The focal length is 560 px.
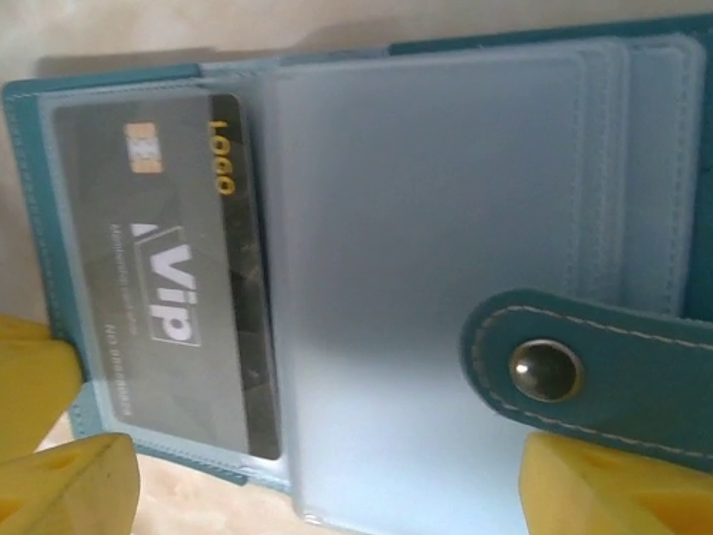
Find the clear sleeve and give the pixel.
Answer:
(72, 189)

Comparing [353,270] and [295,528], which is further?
[295,528]

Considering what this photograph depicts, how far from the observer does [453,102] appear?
90 millimetres

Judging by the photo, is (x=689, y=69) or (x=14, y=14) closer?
(x=689, y=69)

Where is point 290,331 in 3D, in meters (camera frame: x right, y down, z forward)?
(-0.014, 0.013, 0.115)

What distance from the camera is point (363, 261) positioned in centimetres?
10.3

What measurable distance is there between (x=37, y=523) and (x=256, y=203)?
0.07 metres

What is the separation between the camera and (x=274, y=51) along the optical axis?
4.33 inches

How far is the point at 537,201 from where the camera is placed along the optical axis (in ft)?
0.29

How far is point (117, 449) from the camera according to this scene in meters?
0.09

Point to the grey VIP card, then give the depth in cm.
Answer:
[164,294], 12.8 cm

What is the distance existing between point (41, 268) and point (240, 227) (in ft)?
0.23

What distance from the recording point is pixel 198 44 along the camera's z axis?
11.7 centimetres

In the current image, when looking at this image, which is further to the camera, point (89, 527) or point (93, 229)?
point (93, 229)

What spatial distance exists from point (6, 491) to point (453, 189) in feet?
0.26

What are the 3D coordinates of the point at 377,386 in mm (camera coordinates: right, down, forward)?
(4, 23, 109)

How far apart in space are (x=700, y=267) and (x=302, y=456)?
0.08 metres

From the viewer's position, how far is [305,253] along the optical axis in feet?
0.35

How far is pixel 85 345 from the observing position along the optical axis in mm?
149
